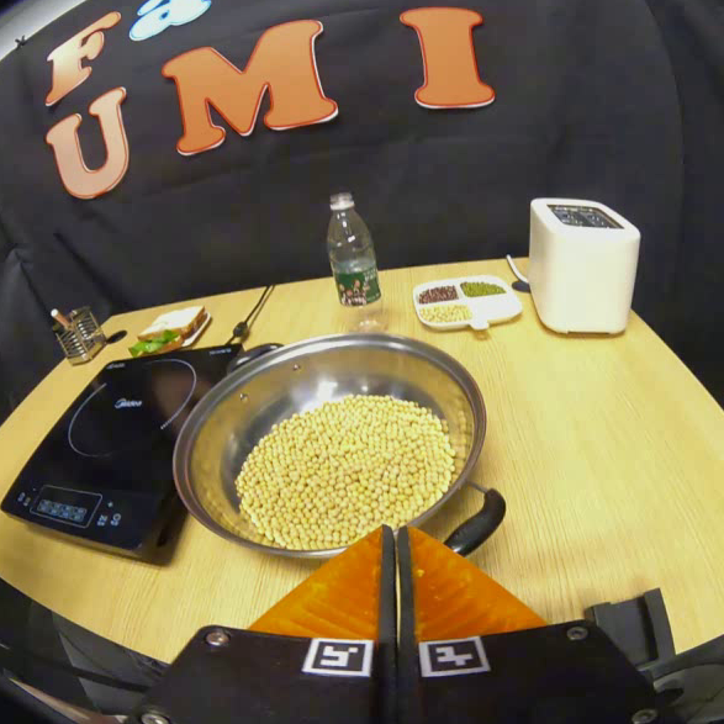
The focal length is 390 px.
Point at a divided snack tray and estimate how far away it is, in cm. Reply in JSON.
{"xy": [495, 306], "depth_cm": 55.1}
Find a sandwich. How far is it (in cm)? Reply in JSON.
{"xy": [176, 328], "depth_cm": 59.3}
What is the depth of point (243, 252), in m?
0.78
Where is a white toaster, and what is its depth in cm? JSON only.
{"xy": [582, 236], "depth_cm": 40.1}
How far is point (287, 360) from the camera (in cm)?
40.1
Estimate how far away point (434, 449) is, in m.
0.33
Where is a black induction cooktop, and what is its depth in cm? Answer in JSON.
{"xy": [95, 482], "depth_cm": 29.6}
